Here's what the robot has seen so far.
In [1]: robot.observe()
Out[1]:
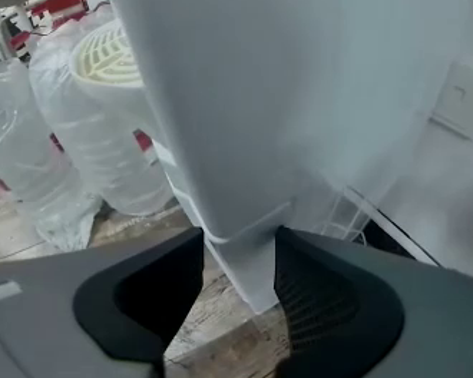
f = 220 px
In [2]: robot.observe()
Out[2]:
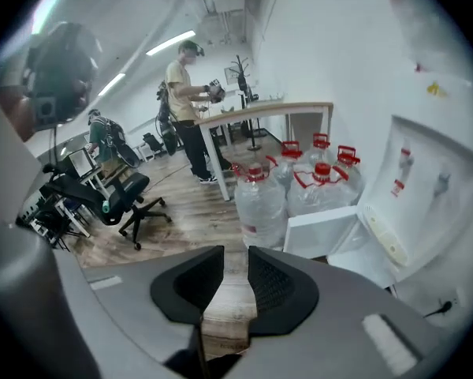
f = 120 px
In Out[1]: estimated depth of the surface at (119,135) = 36 centimetres
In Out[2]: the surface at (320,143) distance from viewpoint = 66 centimetres
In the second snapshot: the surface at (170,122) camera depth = 106 centimetres
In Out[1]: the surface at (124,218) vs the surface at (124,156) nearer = The surface at (124,156)
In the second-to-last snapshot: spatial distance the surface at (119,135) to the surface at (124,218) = 26 centimetres
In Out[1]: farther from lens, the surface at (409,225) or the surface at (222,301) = The surface at (222,301)
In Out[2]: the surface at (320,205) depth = 42 centimetres
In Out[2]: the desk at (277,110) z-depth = 70 centimetres
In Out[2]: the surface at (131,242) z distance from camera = 93 centimetres
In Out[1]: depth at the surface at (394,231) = 33 centimetres
